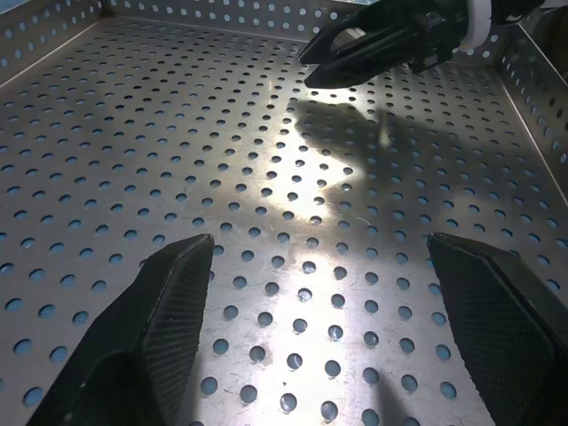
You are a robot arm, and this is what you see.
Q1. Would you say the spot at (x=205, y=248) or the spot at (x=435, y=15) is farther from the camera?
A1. spot at (x=435, y=15)

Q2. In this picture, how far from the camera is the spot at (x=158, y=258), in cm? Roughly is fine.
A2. 8

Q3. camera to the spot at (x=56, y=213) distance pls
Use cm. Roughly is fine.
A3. 19

